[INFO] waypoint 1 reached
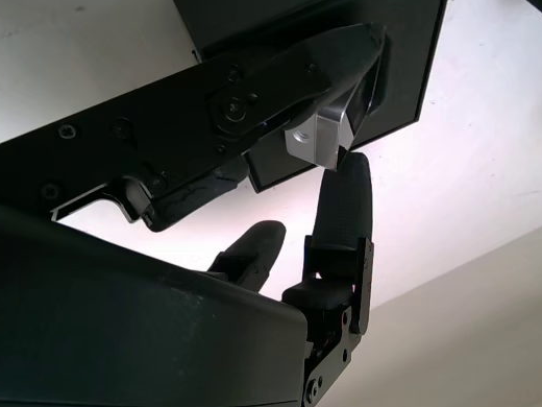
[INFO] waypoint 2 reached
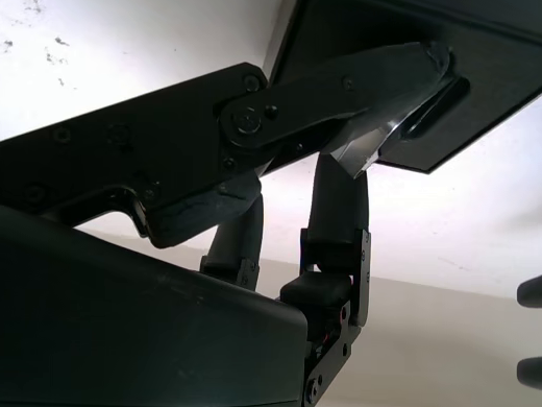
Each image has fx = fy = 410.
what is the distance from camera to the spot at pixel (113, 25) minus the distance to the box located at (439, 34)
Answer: The spot at pixel (113, 25) is more remote from the camera than the box located at (439, 34) by 7.0 cm.
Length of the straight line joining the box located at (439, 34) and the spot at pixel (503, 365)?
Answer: The distance separating the box located at (439, 34) and the spot at pixel (503, 365) is roughly 94.1 cm.
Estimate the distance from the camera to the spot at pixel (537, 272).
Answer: The camera is separated from the spot at pixel (537, 272) by 50.7 cm.
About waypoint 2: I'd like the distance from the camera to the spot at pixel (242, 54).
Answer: The camera depth at the spot at pixel (242, 54) is 19.3 cm.
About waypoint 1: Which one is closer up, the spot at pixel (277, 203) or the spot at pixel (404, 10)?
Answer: In the comparison between the spot at pixel (277, 203) and the spot at pixel (404, 10), the closer to the camera is the spot at pixel (404, 10).
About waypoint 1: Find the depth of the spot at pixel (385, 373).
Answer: The z-distance from the camera to the spot at pixel (385, 373) is 72.5 cm.
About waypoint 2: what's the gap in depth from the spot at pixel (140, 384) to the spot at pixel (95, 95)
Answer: The extra depth of the spot at pixel (95, 95) over the spot at pixel (140, 384) is 18.3 cm.
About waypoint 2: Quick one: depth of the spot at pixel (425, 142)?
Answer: Looking through the camera, the spot at pixel (425, 142) is about 16.8 cm away.
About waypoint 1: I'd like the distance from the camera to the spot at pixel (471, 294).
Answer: The distance from the camera to the spot at pixel (471, 294) comes out to 74.3 cm.
